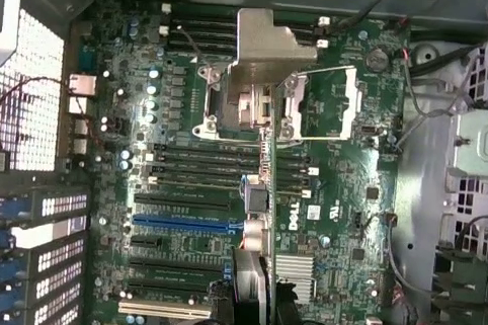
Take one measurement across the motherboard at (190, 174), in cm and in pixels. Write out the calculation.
Physical size ≈ 29.9 cm
Opposite edges: (76, 167), (394, 187)
Apparent size = sqrt((394 - 76)^2 + (187 - 167)^2) = 319 px
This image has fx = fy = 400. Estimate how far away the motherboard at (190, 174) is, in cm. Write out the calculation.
Depth = focal length * physical size / apparent size = 400 * 29.9 / 319 = 37.5 cm
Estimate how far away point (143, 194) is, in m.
0.376
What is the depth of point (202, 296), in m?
0.378
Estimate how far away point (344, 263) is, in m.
0.374
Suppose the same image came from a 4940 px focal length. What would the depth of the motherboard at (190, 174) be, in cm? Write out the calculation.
Depth = focal length * physical size / apparent size = 4940 * 29.9 / 319 = 463.0 cm
